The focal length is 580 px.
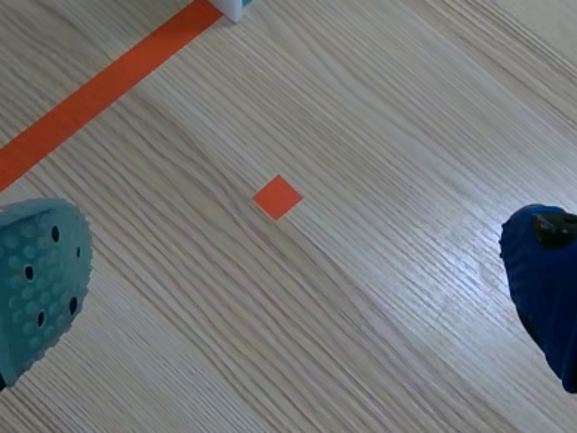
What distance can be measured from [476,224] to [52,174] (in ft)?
0.767

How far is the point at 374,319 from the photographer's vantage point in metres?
0.302

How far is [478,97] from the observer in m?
0.347

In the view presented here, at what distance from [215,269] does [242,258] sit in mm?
15

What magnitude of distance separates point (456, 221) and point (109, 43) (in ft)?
0.745

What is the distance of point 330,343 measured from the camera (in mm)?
298

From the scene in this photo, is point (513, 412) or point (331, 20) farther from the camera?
point (331, 20)

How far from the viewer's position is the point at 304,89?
0.345 metres

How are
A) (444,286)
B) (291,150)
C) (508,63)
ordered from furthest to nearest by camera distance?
1. (508,63)
2. (291,150)
3. (444,286)

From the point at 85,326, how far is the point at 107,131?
0.354 feet

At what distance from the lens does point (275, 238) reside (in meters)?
0.316

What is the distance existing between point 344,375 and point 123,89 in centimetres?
20.2

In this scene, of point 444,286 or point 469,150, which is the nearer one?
point 444,286

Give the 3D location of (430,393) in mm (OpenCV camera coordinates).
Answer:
(73, 91, 291)

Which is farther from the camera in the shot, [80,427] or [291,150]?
[291,150]

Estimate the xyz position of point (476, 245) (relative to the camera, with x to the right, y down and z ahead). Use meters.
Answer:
(0.105, 0.016, 0.317)

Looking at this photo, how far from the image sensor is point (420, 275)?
31.1 centimetres

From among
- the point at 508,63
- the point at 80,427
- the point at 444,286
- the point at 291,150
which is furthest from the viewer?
the point at 508,63

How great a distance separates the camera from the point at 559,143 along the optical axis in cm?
33.8

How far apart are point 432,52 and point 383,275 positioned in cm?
14.8

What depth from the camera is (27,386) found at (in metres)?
0.289

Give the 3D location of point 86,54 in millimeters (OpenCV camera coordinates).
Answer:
(-116, -94, 349)

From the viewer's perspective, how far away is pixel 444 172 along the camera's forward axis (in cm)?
33.0
